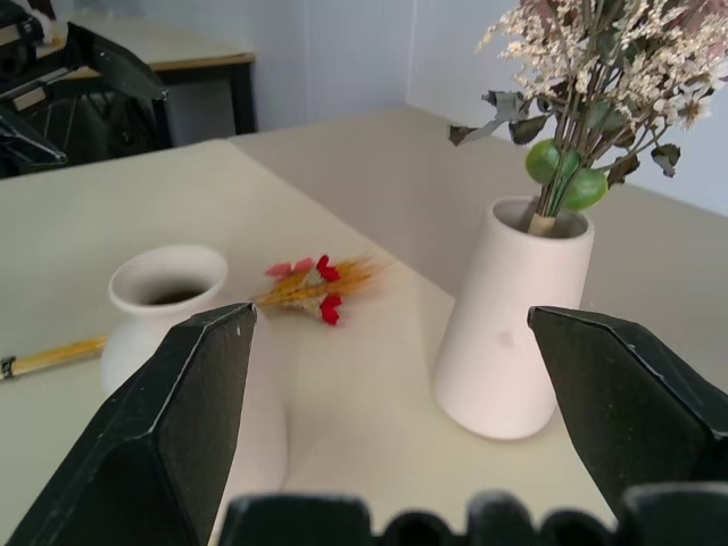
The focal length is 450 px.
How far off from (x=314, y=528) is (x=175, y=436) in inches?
1.04

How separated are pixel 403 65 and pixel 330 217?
0.53m

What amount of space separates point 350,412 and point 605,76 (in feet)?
0.78

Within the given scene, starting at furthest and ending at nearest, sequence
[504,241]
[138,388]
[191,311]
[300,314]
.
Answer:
[300,314] → [504,241] → [191,311] → [138,388]

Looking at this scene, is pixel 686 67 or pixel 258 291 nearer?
pixel 686 67

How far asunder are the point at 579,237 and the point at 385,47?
848mm

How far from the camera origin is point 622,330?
0.245 feet

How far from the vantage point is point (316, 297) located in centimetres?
37.4

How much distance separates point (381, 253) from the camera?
0.47 meters

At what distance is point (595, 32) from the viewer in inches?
7.60

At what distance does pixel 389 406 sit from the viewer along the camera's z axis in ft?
1.00

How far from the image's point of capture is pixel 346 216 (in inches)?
21.12

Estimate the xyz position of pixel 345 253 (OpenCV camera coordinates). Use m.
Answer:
(-0.014, -0.019, 0.467)

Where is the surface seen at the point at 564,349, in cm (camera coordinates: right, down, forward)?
(4.1, 1.6, 9.0)

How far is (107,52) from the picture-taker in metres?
0.26

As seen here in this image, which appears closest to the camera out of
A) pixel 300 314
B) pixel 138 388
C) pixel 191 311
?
pixel 138 388

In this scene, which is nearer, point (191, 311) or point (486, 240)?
point (191, 311)

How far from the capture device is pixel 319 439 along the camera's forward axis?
0.28m

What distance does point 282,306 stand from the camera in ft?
1.28

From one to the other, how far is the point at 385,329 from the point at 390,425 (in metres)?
0.10

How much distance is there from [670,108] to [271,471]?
25.8 centimetres

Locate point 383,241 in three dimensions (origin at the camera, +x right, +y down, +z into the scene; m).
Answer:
(0.027, -0.032, 0.491)

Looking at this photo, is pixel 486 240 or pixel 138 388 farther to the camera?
pixel 486 240
